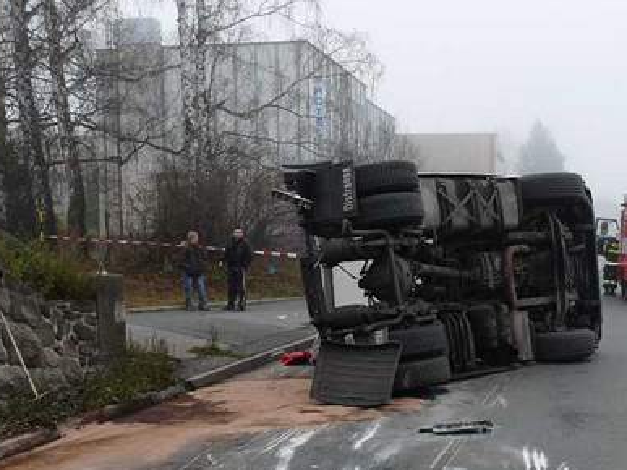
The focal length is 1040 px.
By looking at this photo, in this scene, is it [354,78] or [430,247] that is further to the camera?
[354,78]

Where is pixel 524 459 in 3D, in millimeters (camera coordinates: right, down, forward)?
(1746, 1860, 8384)

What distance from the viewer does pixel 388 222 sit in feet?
39.3

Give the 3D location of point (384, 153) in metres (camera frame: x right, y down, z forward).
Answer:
(2.79, -3.16, 40.55)

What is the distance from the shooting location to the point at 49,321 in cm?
1136

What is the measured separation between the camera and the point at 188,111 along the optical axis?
2749cm

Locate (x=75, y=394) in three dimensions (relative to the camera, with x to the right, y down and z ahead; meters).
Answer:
(-2.55, 1.72, 11.23)

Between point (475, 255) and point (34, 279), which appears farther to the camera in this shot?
point (475, 255)

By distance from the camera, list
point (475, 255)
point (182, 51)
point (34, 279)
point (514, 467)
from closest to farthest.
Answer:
point (514, 467) → point (34, 279) → point (475, 255) → point (182, 51)

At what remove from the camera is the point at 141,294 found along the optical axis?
996 inches

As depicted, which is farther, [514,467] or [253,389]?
[253,389]

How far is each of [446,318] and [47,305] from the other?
4.98 meters

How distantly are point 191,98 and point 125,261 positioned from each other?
456 cm

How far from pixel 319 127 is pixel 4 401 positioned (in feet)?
75.8

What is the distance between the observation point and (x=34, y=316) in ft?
36.3

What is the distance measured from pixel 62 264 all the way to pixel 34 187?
12.9m

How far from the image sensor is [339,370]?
11661mm

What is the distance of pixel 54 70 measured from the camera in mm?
23872

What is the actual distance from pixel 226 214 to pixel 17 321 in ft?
56.4

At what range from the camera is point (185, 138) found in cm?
2759

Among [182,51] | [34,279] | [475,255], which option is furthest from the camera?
[182,51]

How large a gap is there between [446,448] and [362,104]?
29.1m

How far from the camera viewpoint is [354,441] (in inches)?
366
